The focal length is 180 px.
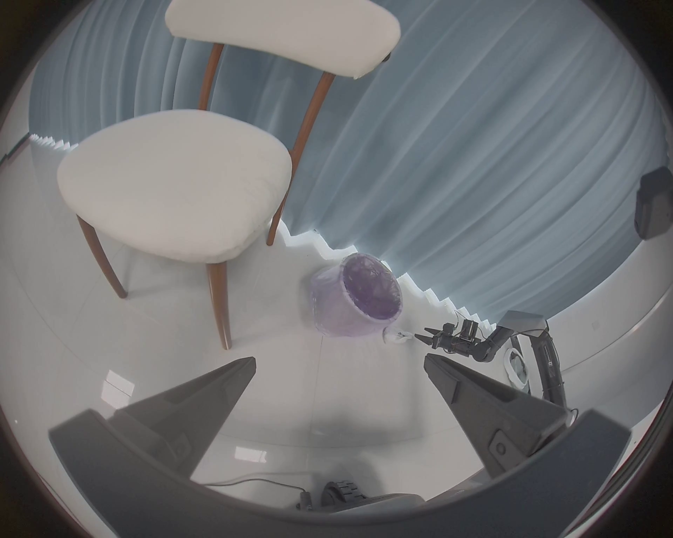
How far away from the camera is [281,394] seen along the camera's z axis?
475 mm

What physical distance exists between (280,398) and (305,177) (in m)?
0.742

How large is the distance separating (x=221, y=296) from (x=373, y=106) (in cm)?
62.8

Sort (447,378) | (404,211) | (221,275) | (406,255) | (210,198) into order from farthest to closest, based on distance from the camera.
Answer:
1. (406,255)
2. (404,211)
3. (221,275)
4. (210,198)
5. (447,378)

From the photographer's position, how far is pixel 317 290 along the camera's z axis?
569 millimetres

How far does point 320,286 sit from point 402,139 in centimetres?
52.6

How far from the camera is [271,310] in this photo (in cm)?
62.7

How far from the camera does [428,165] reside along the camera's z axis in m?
0.570

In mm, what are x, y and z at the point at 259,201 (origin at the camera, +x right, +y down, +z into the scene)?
(-90, -81, 199)

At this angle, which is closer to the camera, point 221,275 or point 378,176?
point 221,275

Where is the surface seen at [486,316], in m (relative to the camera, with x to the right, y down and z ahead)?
(1.225, 0.379, 1.195)

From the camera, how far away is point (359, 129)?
47.8 centimetres

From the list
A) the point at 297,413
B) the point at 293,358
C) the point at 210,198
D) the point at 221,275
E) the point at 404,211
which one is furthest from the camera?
the point at 404,211

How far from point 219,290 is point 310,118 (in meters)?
0.443

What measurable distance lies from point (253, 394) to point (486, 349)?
0.704m

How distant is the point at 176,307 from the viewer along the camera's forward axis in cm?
47.8

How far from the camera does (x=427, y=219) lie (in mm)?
758

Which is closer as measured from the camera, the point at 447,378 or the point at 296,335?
the point at 447,378

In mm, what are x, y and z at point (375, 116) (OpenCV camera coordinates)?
(126, -485, 459)

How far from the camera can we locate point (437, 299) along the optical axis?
111.5 centimetres

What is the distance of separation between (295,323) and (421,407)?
0.645 m

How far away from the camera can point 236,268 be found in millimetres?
657
